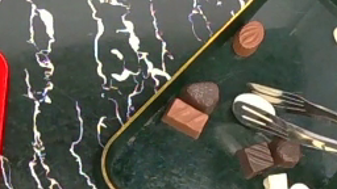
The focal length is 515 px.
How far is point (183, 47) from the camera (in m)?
0.474
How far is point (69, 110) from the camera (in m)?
0.426
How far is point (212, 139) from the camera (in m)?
0.456
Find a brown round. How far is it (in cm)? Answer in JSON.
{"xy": [248, 37], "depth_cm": 47.8}
